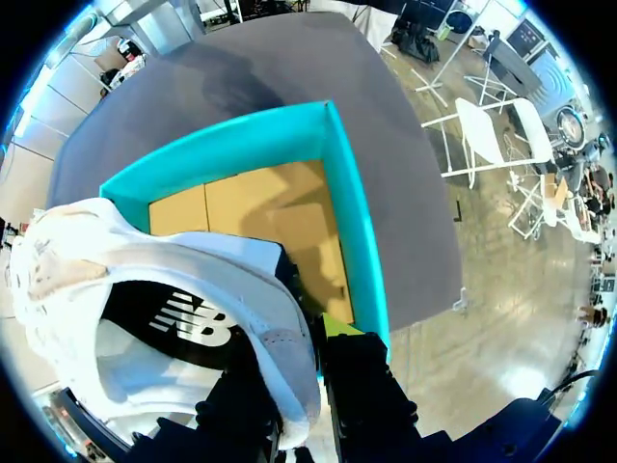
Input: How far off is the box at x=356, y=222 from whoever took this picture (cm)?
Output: 21
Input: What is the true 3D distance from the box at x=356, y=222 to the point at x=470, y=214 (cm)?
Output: 147
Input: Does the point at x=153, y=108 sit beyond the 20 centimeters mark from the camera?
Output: Yep
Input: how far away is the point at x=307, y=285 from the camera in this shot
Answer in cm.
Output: 31
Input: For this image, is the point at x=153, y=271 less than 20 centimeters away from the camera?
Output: Yep
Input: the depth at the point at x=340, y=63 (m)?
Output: 0.35
